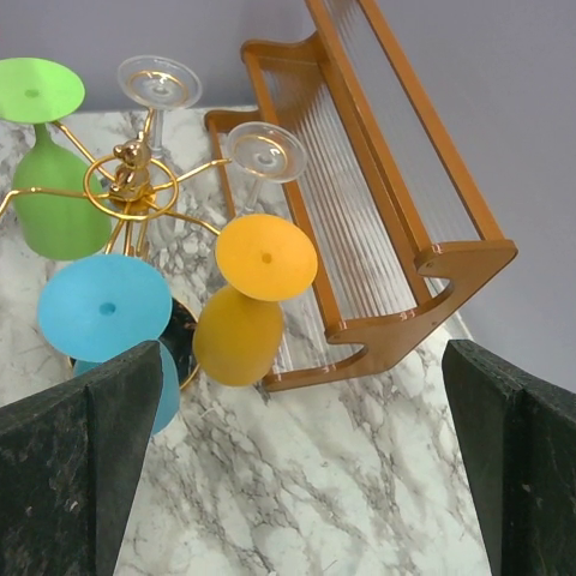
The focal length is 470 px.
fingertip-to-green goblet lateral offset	22 centimeters to the left.
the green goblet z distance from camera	35 centimeters.
